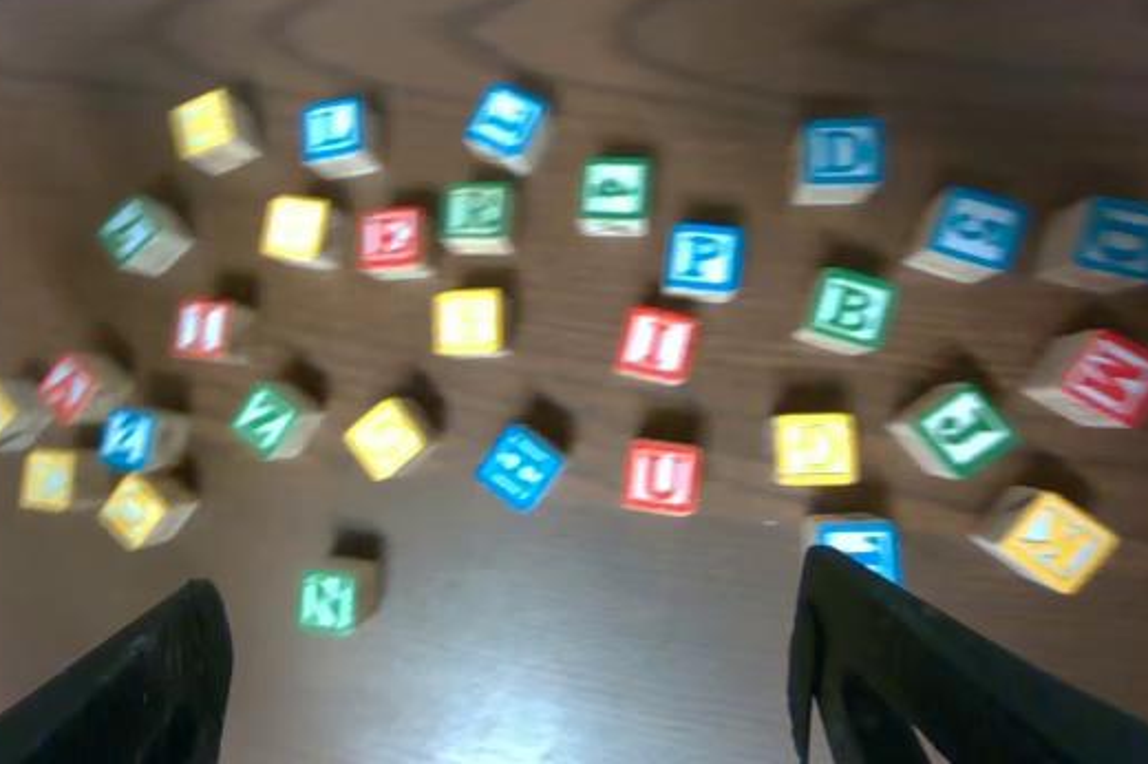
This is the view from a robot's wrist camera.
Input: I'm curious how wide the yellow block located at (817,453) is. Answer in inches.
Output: 1.3
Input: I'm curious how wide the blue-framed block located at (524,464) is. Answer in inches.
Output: 1.3
